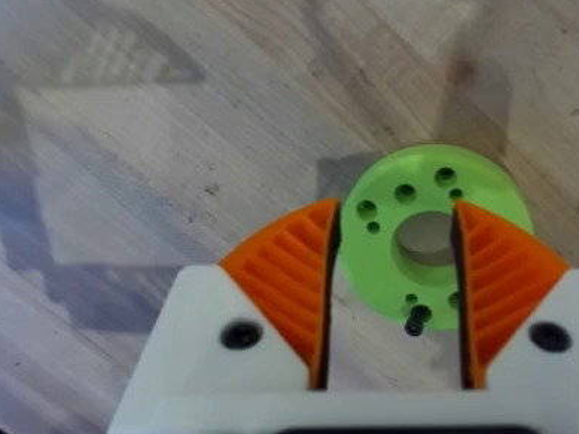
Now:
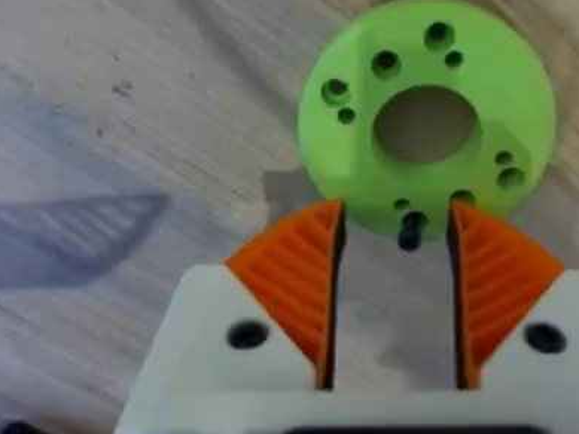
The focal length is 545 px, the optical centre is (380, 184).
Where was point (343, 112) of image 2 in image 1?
[371, 224]
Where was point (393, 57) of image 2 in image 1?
[411, 188]
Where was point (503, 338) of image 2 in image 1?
on the gripper
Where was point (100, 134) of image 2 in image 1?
[190, 220]
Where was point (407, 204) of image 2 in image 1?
[415, 299]
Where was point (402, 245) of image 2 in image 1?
[410, 330]
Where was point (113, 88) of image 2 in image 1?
[205, 189]
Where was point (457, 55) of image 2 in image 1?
[458, 191]
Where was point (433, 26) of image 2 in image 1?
[442, 169]
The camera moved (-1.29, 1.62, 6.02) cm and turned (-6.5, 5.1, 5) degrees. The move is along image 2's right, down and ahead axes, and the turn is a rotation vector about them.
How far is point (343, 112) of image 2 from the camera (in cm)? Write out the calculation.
In image 1: (371, 224)
Lens distortion: small
Without the rotation = (371, 224) rotated by (6.5, -5.1, -5) degrees = (323, 165)
Disparity in y = 165 - 112 = 53 px
Pixels from centre = 165 - 184 = -19 px
Depth = (focal length * move down - pixels from centre * move ahead) / disparity = (545 * 1.62 - (-19) * 6.02) / 53 = (882.9 - (-114.38)) / 53 = 997.28 / 53 = 18.8 cm
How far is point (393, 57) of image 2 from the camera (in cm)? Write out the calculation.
In image 1: (411, 188)
Lens distortion: small
Without the rotation = (411, 188) rotated by (6.5, -5.1, -5) degrees = (360, 125)
Disparity in y = 125 - 57 = 68 px
Pixels from centre = 125 - 184 = -59 px
Depth = (focal length * move down - pixels from centre * move ahead) / disparity = (545 * 1.62 - (-59) * 6.02) / 68 = (882.9 - (-355.18)) / 68 = 1238.08 / 68 = 18.2 cm
